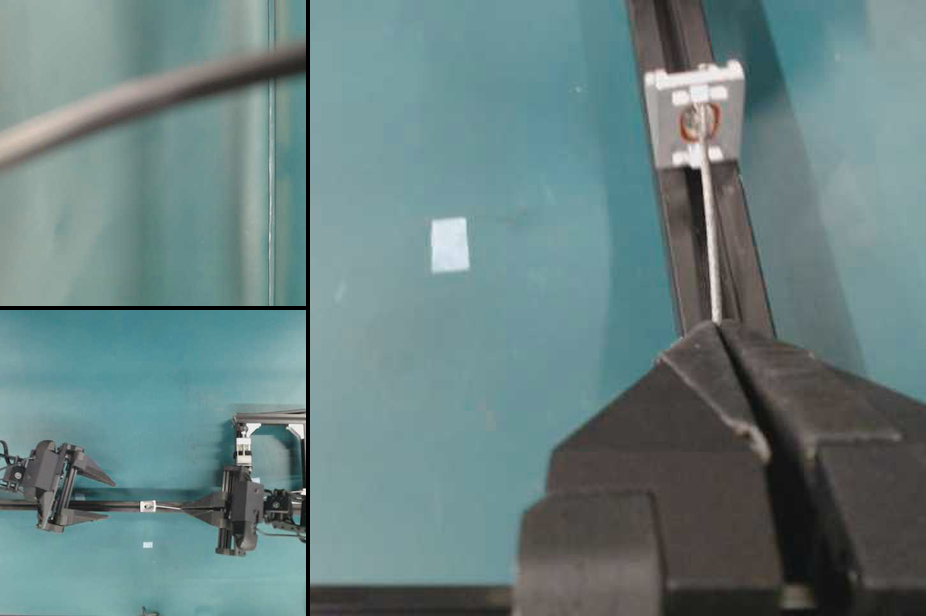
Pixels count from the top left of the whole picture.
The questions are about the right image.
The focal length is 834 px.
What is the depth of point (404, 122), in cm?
26.3
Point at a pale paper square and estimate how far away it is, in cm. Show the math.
Location: (449, 244)
Opposite edges: (431, 245), (468, 245)
Span in the image = 468 - 431 = 37 px
Actual span ≈ 1.1 cm
Depth = focal length * actual span / span in the image = 834 * 1.1 / 37 = 24.8 cm
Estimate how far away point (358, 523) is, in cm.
20.1
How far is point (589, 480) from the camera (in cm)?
8.0
